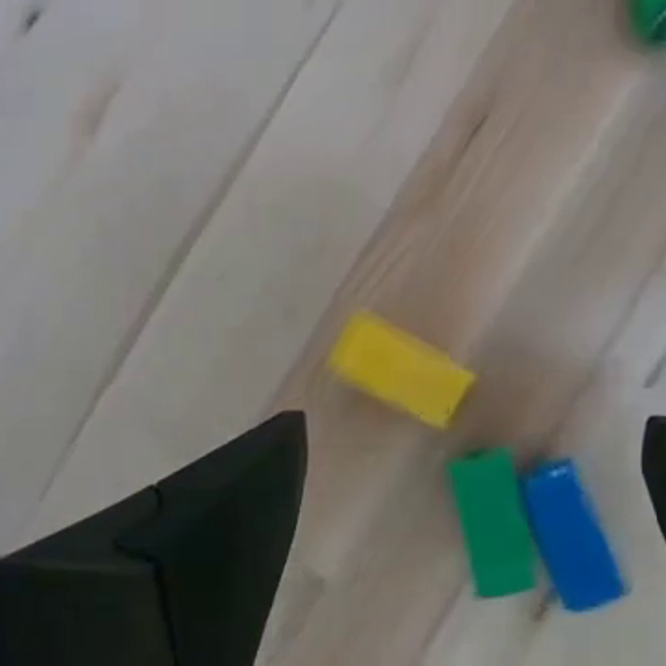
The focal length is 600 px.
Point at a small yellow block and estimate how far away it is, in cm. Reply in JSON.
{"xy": [380, 359], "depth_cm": 16.2}
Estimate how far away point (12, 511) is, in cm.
17.9
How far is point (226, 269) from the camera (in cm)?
17.9
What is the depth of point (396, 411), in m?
0.18
